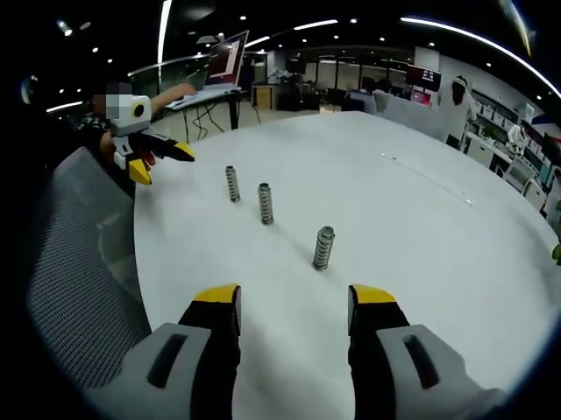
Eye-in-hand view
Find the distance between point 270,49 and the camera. 3729 millimetres
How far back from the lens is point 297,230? 239 millimetres
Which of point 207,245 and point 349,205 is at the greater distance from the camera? point 349,205
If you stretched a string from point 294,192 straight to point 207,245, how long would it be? 163 millimetres
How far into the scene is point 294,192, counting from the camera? 307 millimetres
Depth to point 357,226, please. 243 millimetres
